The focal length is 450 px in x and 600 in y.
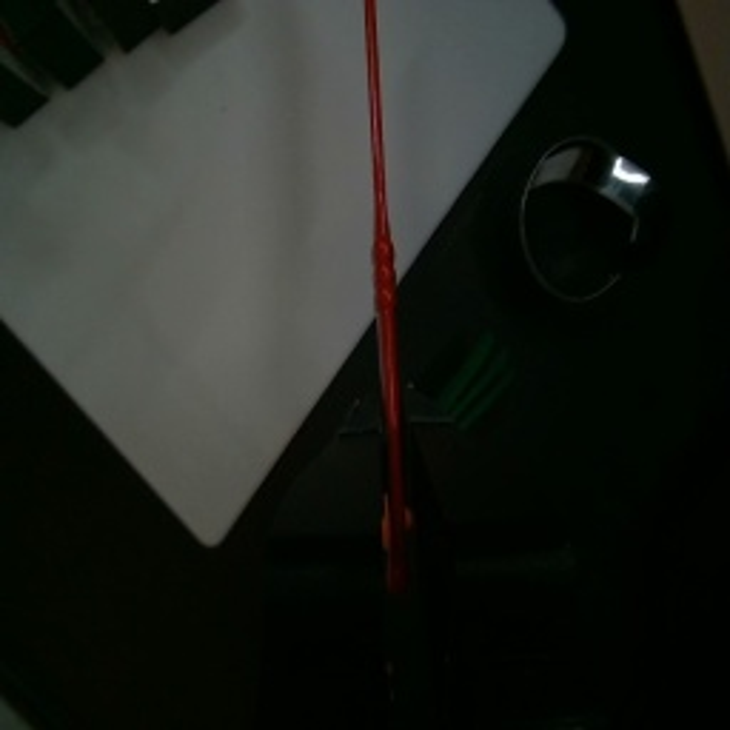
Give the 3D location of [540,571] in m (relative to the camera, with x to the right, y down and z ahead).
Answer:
(0.027, 0.025, 0.071)

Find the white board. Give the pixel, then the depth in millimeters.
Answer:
(246, 258), 230 millimeters

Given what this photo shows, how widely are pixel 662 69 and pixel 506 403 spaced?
139mm

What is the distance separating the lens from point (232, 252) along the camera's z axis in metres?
0.230

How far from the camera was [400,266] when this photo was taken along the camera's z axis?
223 mm

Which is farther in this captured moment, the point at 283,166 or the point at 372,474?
the point at 283,166

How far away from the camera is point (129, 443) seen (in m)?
0.244

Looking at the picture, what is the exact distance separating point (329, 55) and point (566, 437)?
185 mm

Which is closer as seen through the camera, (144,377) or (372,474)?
(372,474)

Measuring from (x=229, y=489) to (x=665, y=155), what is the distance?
253 mm

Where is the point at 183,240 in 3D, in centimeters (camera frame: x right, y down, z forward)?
(-9.6, -4.9, 23.2)

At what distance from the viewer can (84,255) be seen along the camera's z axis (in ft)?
0.776

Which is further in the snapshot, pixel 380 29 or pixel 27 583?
pixel 27 583

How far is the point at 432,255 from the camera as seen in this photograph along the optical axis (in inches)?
8.75

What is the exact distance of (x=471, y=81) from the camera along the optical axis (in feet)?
0.703

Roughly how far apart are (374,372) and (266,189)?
0.089 m

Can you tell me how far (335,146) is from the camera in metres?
0.222

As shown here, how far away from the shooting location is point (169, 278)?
23.4cm
